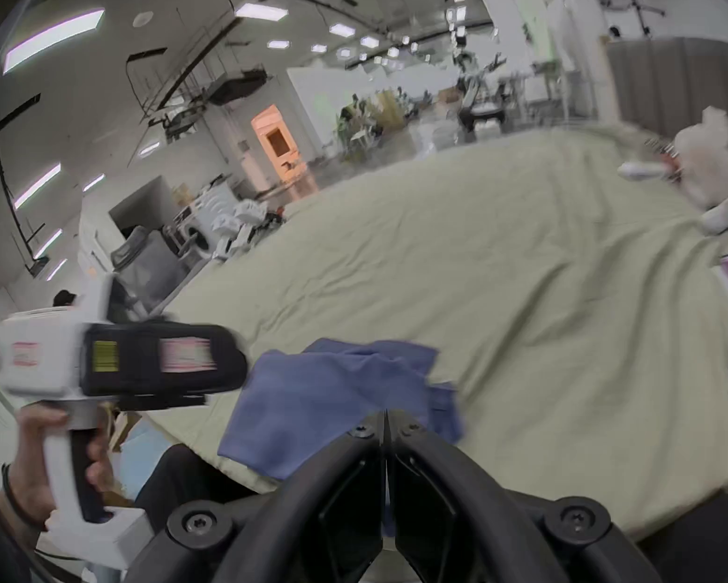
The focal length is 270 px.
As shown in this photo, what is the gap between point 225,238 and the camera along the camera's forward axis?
1100 millimetres

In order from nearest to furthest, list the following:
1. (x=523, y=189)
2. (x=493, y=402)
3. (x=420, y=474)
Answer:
1. (x=420, y=474)
2. (x=493, y=402)
3. (x=523, y=189)

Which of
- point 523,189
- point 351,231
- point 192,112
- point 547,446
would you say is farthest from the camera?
point 192,112

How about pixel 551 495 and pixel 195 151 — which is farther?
pixel 195 151

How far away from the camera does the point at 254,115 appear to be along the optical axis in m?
6.253

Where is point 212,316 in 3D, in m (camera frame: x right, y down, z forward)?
(-0.403, 0.064, 0.637)

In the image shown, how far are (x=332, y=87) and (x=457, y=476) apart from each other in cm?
793.3

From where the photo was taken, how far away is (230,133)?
6.287 m

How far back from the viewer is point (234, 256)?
3.416 feet

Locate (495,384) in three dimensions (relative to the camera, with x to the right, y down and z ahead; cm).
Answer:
(11.5, 8.3, 20.7)

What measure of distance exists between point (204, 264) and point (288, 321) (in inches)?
55.13

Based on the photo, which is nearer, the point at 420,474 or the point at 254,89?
the point at 420,474

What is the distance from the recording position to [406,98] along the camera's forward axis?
18.111ft

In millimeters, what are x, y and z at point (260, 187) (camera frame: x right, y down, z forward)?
(-3115, -3079, 7240)

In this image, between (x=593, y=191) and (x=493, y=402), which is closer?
(x=493, y=402)

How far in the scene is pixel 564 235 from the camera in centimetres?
30.0

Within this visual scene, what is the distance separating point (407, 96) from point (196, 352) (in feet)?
24.133

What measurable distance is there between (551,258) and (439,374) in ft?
0.692

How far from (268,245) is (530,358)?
0.868 meters

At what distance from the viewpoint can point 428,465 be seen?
0.216ft

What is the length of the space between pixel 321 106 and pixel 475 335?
788.3 centimetres

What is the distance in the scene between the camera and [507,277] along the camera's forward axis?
0.968 ft

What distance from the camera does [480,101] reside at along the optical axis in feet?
10.168
